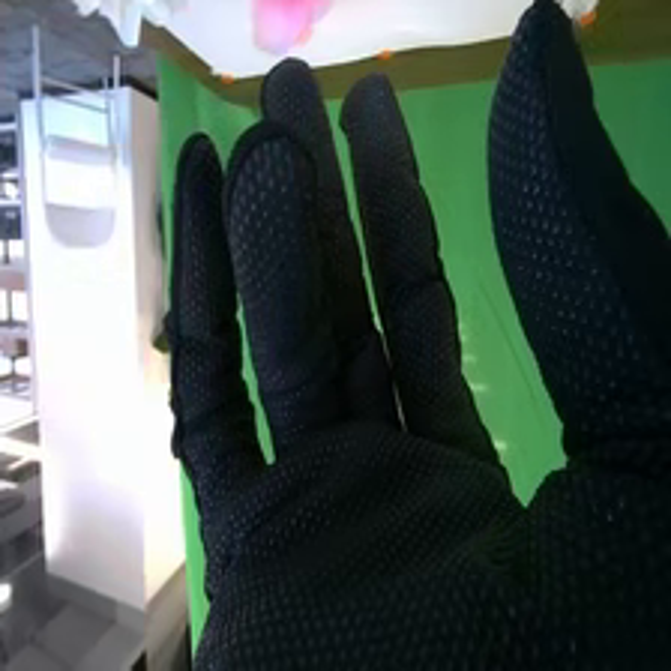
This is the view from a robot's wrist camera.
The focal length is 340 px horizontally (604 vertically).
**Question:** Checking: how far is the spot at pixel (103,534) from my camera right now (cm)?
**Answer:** 294.3 cm

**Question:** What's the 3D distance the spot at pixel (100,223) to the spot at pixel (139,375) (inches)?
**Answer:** 28.7 in

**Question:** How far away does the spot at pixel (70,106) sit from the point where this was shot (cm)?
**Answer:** 256.6 cm

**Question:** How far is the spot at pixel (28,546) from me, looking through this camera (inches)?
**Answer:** 140.3 in

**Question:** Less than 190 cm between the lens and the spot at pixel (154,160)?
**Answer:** no

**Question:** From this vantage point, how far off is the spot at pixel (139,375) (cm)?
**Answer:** 276.5 cm

